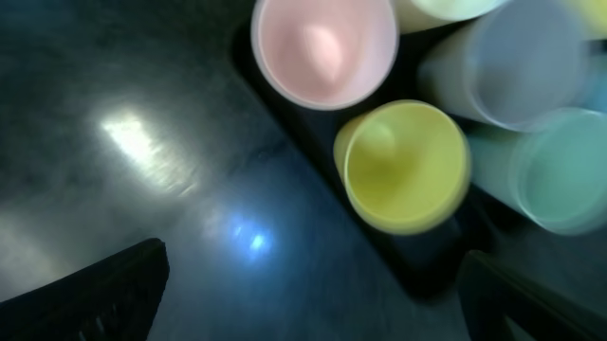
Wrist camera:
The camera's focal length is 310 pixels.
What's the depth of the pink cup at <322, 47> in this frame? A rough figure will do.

249 mm

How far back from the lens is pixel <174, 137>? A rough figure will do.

251 mm

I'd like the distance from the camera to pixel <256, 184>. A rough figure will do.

265 mm

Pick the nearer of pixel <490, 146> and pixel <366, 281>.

Pixel <490, 146>

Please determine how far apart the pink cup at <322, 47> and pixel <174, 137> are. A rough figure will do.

142 mm

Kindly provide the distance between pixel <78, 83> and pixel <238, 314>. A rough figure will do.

236 mm

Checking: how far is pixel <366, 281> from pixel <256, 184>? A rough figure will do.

142 mm

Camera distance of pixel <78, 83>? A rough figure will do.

236 mm

